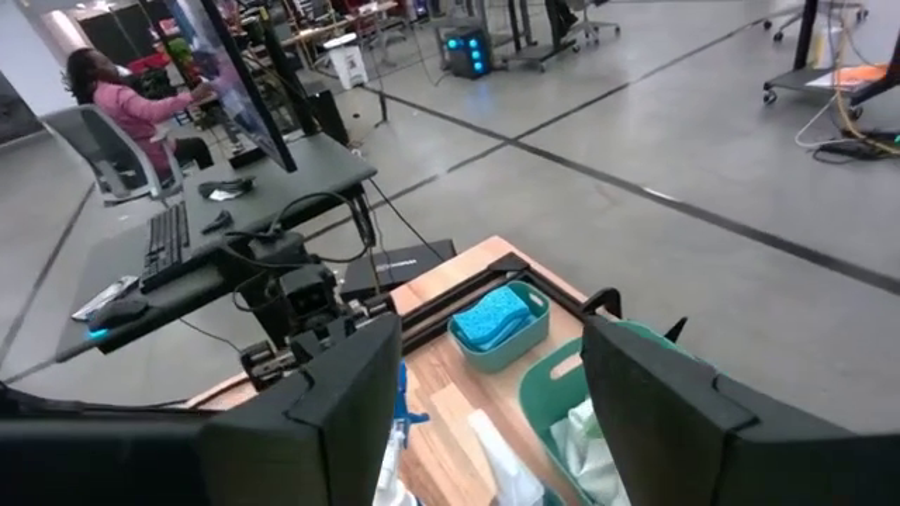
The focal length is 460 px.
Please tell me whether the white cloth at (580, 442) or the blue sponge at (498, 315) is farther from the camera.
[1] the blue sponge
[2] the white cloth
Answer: 1
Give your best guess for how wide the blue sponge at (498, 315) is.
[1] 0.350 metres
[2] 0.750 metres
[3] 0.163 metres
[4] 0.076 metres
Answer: 4
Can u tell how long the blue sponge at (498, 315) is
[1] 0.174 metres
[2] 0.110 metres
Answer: 2
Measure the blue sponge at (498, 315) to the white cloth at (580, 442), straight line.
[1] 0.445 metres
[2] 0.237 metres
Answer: 2
